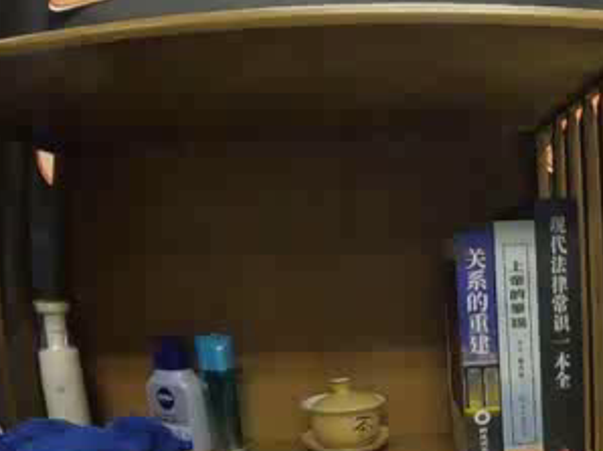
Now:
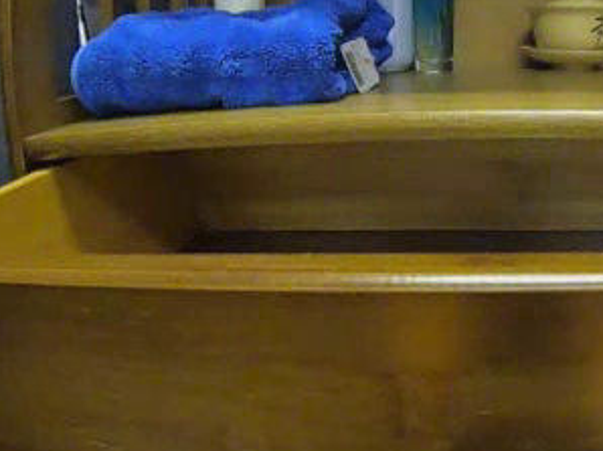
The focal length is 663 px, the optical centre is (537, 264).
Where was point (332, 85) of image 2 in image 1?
out of view
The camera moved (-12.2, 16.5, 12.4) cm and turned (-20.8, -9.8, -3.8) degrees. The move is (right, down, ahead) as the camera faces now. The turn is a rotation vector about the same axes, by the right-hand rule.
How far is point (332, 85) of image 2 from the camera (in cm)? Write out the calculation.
Same point in image 1: out of view, so can't triangulate
Depth by eye ≈ 34.0 cm
